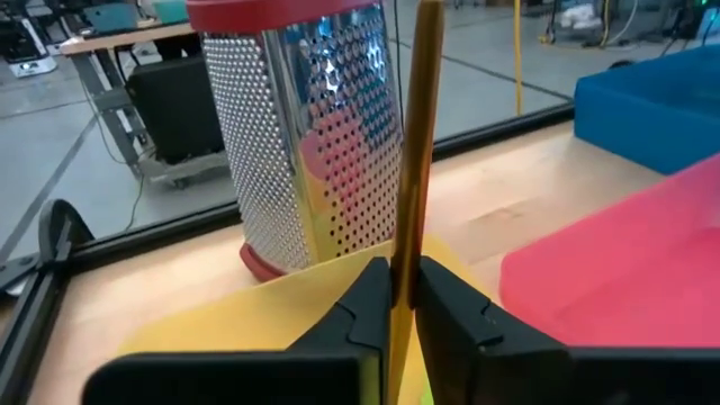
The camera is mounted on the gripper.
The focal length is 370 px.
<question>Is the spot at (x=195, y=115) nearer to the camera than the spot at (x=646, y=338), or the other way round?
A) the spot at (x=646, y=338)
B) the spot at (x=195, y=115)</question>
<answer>A</answer>
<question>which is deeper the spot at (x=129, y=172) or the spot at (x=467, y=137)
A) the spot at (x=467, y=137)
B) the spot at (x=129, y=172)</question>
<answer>B</answer>
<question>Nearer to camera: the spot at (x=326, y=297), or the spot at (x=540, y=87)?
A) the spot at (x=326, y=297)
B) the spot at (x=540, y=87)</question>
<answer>A</answer>
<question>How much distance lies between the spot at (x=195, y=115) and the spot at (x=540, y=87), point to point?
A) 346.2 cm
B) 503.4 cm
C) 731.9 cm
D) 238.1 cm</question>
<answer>D</answer>
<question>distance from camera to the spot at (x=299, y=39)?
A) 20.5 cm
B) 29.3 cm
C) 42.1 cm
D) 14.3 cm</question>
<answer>A</answer>
